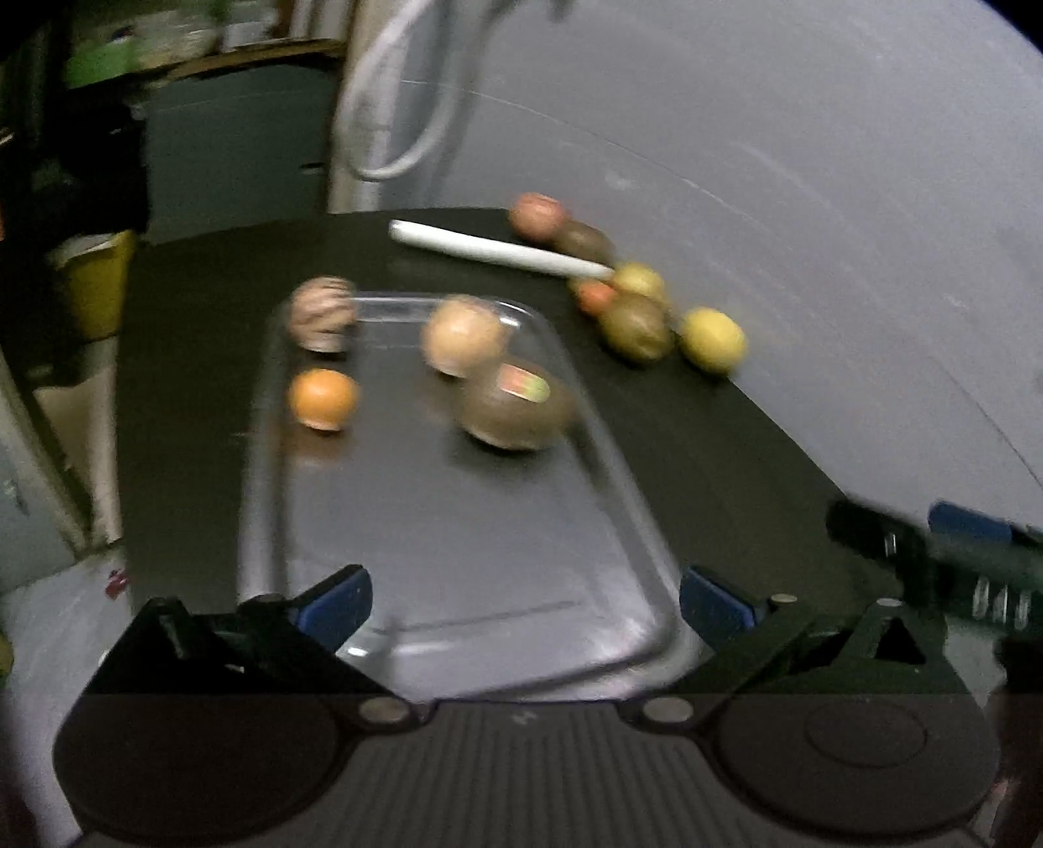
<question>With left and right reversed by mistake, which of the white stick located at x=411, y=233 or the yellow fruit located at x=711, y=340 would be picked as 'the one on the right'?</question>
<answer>the white stick</answer>
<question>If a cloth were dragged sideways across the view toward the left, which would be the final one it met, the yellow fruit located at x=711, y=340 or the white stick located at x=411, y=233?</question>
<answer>the white stick</answer>
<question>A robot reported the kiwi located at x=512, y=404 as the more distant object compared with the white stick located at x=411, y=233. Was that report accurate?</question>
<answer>no</answer>
